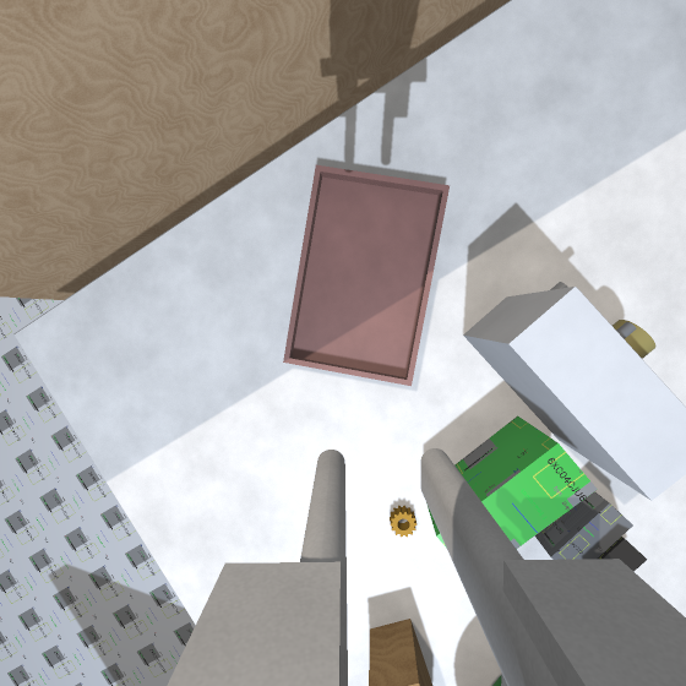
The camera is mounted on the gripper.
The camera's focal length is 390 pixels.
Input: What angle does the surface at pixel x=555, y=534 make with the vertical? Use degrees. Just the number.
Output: 0
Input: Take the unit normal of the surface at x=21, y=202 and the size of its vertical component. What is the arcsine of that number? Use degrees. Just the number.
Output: 0
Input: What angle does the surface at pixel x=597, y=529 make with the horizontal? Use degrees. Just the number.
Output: 0
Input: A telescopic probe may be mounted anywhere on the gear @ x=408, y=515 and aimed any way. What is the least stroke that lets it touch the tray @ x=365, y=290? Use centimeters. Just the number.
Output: 15
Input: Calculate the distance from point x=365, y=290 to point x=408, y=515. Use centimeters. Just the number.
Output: 26
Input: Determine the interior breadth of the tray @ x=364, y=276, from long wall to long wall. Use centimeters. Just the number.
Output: 13
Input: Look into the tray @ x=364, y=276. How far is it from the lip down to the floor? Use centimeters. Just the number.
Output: 2
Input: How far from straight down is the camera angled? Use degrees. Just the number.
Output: 6
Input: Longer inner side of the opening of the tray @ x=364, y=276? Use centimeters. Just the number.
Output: 21
